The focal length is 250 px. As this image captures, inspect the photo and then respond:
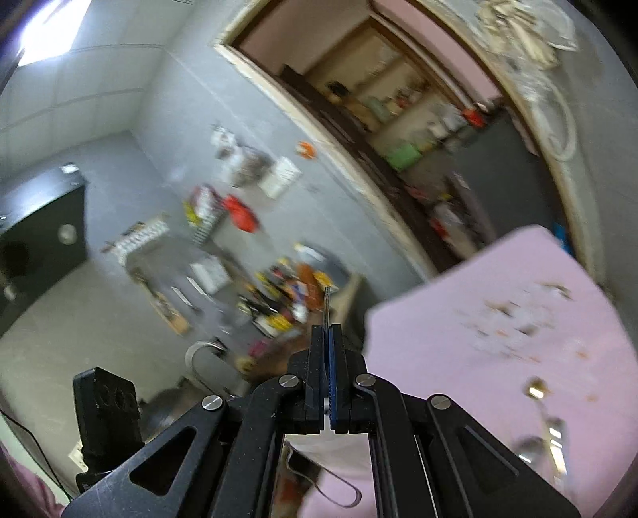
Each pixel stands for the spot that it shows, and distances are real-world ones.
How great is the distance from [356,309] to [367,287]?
137 mm

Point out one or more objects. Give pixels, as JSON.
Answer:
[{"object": "small gold spoon", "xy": [536, 393]}]

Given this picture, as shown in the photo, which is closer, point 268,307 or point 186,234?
point 268,307

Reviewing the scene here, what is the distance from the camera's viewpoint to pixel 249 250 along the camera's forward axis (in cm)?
115.7

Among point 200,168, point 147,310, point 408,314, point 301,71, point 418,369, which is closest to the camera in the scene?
point 418,369

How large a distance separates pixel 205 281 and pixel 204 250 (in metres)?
0.20

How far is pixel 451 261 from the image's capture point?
1634 millimetres

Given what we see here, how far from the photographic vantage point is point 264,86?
74.1cm

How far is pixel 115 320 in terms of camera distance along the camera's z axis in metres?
0.68

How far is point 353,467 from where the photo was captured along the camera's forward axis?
24.2 cm

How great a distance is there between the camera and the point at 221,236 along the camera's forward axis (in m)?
1.18

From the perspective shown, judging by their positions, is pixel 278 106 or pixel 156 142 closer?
pixel 278 106

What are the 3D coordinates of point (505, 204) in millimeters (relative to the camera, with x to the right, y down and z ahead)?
(918, -321, 935)

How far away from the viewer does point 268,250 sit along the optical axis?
3.667 ft

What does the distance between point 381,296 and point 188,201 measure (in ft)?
3.49

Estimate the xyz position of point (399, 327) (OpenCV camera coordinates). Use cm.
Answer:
(17.5, 13.1, 51.6)

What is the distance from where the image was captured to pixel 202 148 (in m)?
0.95

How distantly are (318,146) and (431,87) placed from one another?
5.171 feet
